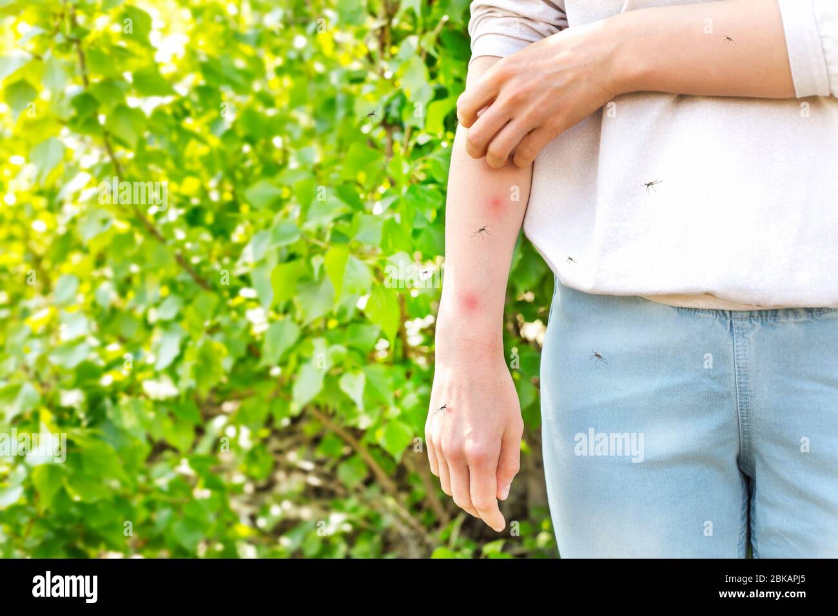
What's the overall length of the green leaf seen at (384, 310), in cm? 6 centimetres
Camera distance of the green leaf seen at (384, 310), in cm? 115 centimetres
